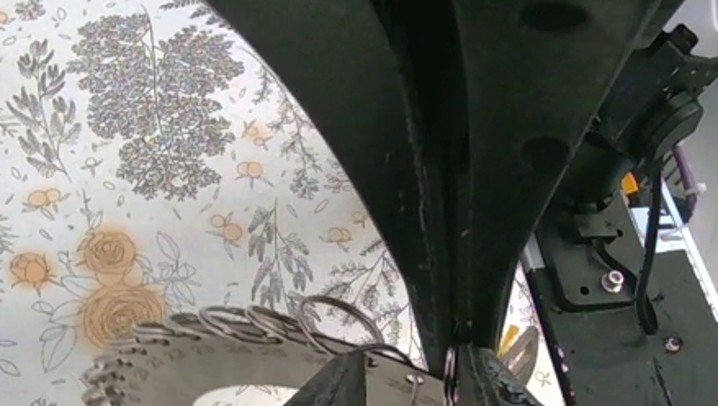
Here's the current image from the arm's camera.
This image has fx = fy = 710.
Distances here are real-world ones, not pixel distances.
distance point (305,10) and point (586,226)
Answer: Around 39.7 cm.
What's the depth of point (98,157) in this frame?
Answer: That's 43.0 cm.
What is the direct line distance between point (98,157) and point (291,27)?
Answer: Estimated: 37.5 cm.
